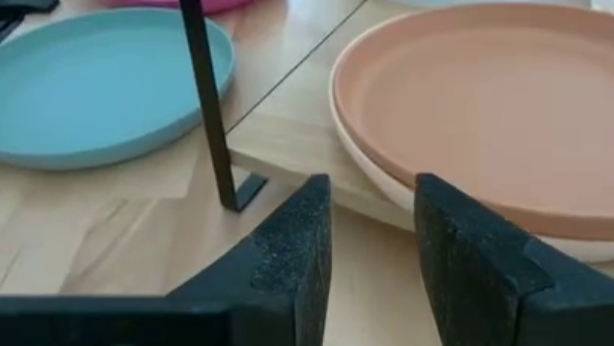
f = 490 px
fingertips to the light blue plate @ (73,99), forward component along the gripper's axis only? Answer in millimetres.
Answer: 217 millimetres
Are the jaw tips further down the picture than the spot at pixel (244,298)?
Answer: No
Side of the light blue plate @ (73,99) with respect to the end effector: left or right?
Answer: Left
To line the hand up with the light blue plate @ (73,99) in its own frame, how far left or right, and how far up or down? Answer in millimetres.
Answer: 186 millimetres to the left, then 55 millimetres down
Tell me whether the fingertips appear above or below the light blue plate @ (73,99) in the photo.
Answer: Below
